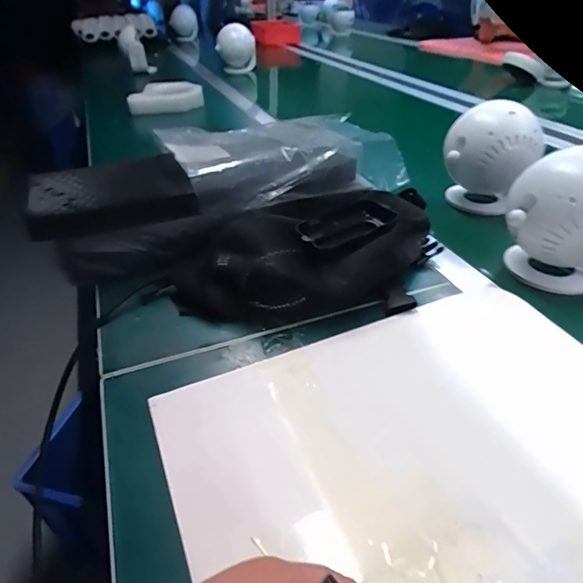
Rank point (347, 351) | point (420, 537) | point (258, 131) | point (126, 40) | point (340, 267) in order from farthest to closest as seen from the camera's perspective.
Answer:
point (126, 40) → point (258, 131) → point (340, 267) → point (347, 351) → point (420, 537)

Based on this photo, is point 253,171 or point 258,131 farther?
point 258,131

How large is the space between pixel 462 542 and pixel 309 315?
0.22 metres

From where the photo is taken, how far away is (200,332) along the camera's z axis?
0.40 meters

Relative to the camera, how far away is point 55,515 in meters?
0.76

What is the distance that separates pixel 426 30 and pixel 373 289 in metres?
1.86

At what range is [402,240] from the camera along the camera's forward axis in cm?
47.3

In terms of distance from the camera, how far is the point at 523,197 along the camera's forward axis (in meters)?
0.43

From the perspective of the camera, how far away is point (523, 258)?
0.49 metres

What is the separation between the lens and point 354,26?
6.580 ft

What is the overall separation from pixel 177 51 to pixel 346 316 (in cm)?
184.1

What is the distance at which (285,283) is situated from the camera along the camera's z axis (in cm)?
40.8

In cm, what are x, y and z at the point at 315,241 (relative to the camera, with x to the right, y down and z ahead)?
(2.4, -4.9, 42.8)

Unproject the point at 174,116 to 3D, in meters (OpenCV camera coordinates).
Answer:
(-0.272, -0.407, 1.015)

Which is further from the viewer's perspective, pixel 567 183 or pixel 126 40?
pixel 126 40

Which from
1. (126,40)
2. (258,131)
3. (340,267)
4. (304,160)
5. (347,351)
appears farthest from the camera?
(126,40)

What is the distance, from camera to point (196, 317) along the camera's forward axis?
0.41 m

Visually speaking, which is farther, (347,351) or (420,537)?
(347,351)

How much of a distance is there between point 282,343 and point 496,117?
0.39 metres

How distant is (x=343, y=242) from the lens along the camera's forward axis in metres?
0.44

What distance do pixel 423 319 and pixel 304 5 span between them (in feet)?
7.92

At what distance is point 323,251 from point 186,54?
1833 mm

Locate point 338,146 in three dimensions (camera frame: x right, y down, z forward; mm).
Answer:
(52, -161, 484)
